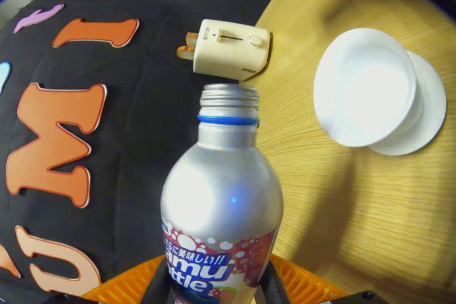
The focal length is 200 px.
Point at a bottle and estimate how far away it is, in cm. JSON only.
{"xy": [221, 200], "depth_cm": 8.0}
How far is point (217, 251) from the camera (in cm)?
8.4
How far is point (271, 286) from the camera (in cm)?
10.1
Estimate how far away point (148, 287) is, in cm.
9.3
